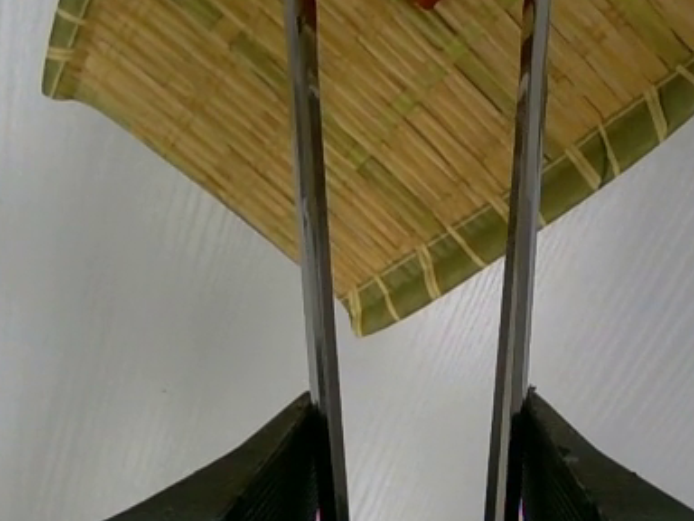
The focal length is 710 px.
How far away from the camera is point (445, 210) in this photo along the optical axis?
222 millimetres

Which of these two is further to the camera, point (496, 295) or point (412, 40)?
point (496, 295)

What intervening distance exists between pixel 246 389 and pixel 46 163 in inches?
4.36

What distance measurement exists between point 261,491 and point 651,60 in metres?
0.168

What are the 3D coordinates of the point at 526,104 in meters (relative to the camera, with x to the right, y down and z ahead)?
(0.054, -0.047, 0.211)

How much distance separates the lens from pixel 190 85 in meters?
0.222

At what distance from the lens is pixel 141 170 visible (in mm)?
259

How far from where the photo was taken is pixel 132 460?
0.315 m

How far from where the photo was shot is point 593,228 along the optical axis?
0.242 meters

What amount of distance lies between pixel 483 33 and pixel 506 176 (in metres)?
0.043

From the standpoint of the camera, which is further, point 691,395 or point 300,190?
point 691,395

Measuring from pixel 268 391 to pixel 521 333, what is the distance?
4.12 inches

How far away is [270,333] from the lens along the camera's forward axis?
0.278 meters

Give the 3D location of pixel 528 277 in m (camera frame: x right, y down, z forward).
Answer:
(0.065, 0.006, 0.247)

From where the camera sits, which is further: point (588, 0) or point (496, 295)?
point (496, 295)

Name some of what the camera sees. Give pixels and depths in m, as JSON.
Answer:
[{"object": "woven mat", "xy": [219, 46], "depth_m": 0.218}]

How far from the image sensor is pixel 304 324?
275 millimetres

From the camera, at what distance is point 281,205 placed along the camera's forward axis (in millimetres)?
231
